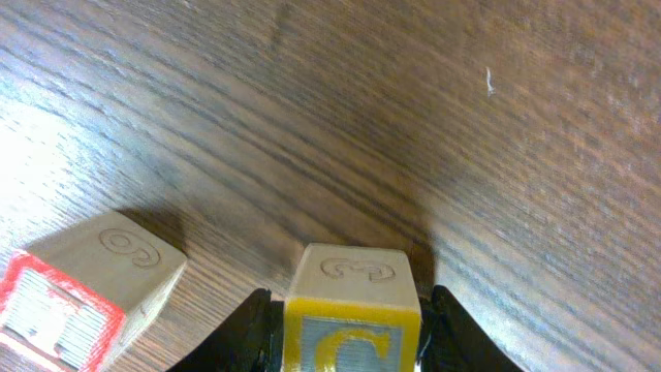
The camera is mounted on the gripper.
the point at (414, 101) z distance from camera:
3.5 inches.
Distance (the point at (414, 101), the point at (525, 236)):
2.0 inches.
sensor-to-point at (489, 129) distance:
3.5 inches.
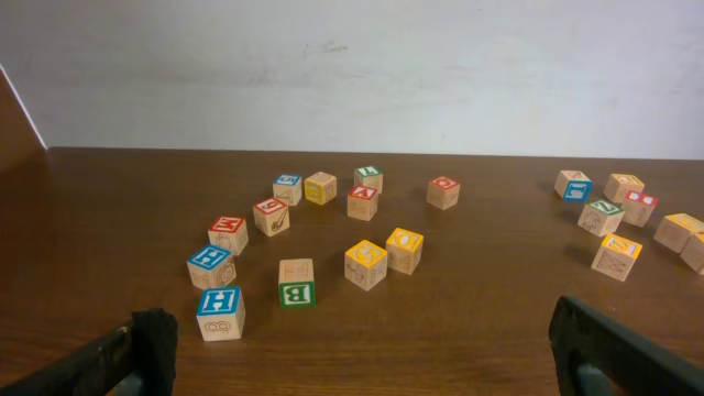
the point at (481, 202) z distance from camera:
18.8 inches.
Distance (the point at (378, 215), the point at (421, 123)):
9.0 inches.
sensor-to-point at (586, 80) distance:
22.3 inches.
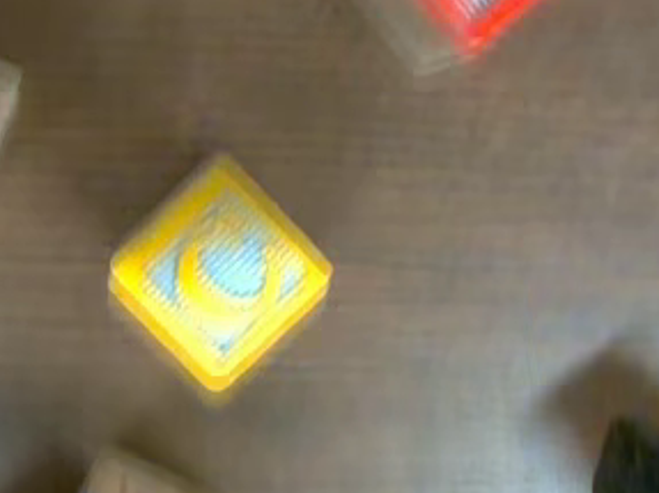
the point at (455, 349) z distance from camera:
7.0 inches.
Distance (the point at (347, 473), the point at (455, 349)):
1.5 inches.
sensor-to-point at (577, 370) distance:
7.2 inches.
